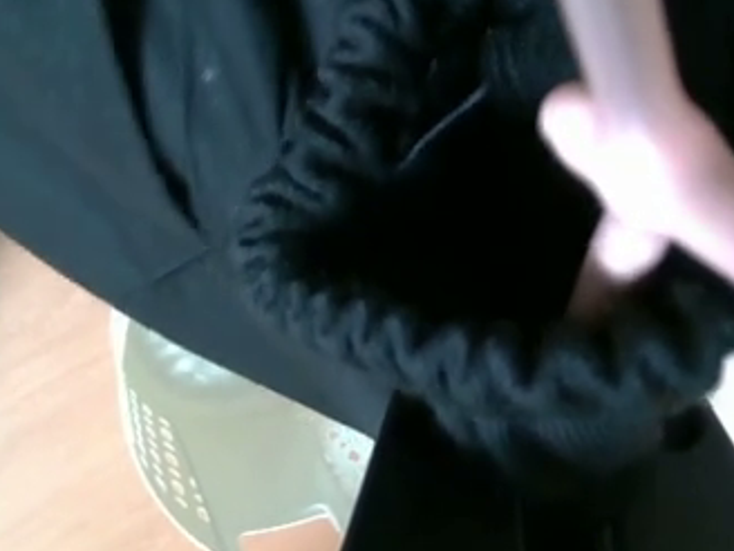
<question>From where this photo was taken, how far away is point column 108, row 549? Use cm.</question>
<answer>About 118 centimetres from the camera.</answer>
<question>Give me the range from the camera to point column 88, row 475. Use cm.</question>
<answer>About 115 centimetres from the camera.</answer>
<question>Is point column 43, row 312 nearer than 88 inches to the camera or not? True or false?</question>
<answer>True.</answer>
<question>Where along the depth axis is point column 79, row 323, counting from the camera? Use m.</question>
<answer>I'd say 1.11 metres.</answer>
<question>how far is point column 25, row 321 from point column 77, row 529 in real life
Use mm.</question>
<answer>About 332 millimetres, straight-line.</answer>
